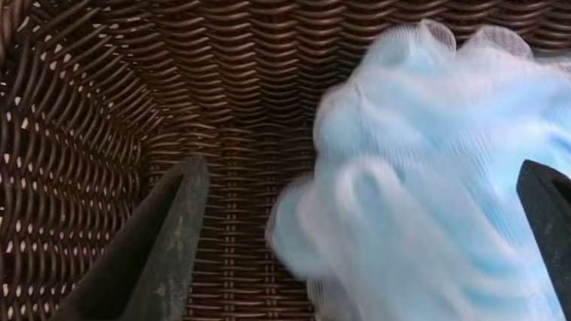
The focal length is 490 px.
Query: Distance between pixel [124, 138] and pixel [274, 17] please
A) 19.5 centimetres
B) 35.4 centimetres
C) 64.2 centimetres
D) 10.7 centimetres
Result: D) 10.7 centimetres
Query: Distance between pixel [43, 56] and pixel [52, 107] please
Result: 2.1 centimetres
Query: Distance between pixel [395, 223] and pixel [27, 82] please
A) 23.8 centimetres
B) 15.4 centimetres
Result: B) 15.4 centimetres
